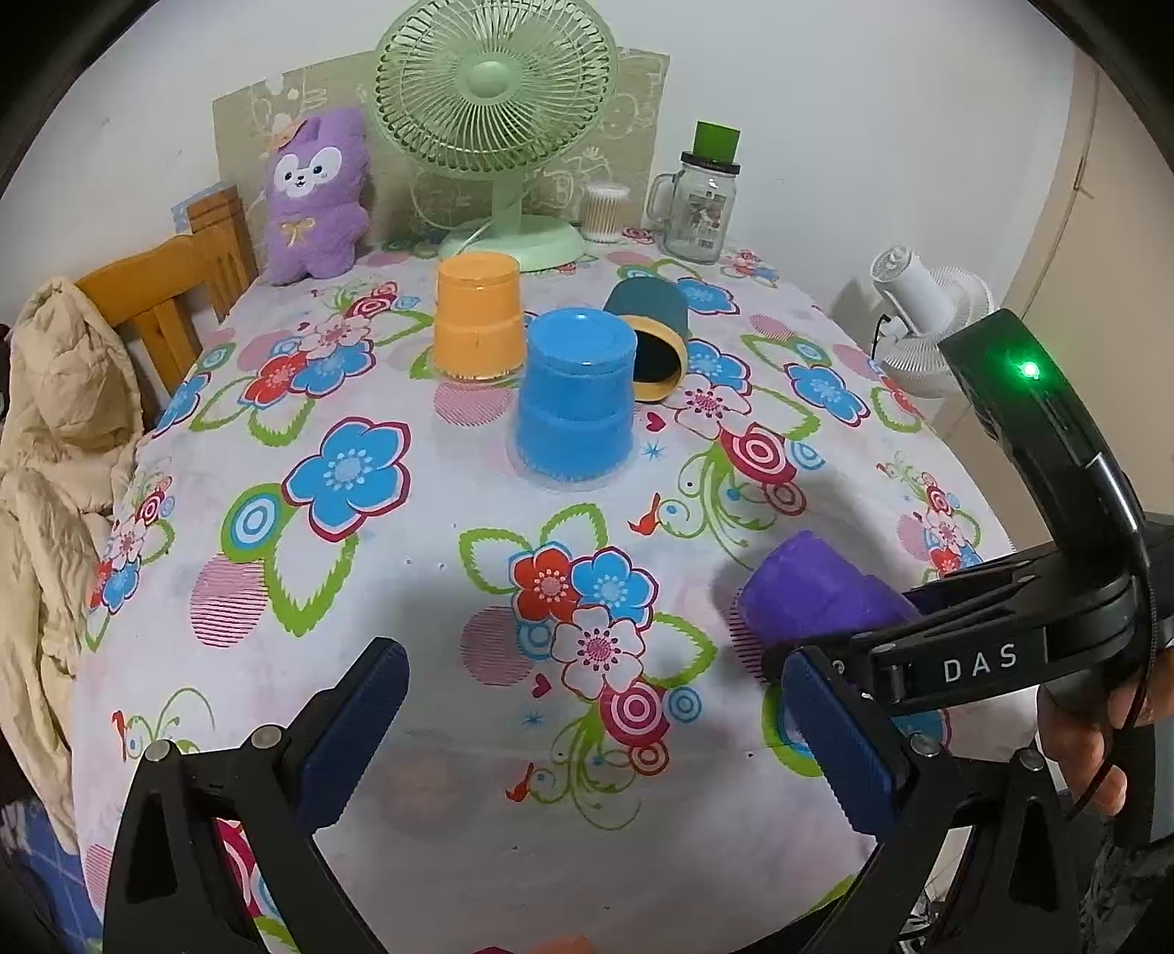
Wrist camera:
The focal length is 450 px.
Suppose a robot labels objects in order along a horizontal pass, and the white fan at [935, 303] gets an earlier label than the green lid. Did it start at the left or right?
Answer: right
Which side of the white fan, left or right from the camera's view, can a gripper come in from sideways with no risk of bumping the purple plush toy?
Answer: right
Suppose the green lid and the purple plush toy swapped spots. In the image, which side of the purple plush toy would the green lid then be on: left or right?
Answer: left
